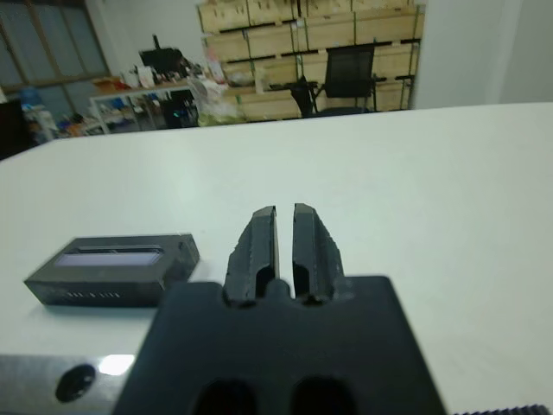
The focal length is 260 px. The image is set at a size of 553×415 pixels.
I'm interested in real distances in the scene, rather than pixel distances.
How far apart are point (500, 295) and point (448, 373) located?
71mm

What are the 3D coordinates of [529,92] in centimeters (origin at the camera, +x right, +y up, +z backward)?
(181.8, 96.1, -185.0)

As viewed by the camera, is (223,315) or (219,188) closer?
(223,315)

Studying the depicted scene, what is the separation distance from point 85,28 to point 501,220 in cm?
555.9

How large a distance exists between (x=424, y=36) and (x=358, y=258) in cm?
262.2

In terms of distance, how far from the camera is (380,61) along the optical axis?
7.431 feet

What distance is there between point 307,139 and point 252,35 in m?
2.544

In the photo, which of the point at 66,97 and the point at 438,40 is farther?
the point at 66,97

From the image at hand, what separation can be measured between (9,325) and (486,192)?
432 millimetres

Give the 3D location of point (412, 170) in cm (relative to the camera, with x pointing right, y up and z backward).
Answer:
(16.3, 6.5, -32.8)

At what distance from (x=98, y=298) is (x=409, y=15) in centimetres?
278.0

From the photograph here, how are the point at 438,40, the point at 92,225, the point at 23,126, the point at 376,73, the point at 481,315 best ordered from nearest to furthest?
1. the point at 481,315
2. the point at 92,225
3. the point at 23,126
4. the point at 438,40
5. the point at 376,73

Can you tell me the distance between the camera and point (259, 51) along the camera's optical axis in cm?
248.1

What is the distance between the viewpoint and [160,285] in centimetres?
17.0

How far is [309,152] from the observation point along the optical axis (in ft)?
1.415

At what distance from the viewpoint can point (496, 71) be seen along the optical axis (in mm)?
1894

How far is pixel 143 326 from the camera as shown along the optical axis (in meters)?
0.168

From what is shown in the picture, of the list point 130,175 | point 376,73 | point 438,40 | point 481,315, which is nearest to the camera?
point 481,315

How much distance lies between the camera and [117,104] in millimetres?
3580

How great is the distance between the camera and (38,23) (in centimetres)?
312.0

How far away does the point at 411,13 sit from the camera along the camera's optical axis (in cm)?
203.0

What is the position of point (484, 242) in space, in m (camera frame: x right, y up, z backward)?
(0.158, -0.016, -0.203)

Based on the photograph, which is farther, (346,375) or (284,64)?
(284,64)
